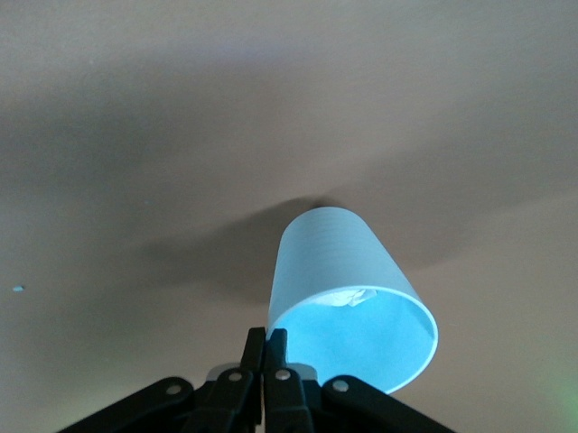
depth margin the point at 555,290 over the point at 314,203 (meters) = 0.043
estimated depth of the point at 127,205 (meters) = 0.227
measured depth of the point at 514,27 (meters) = 0.182
the point at 278,356 distance to camera (meters) = 0.133
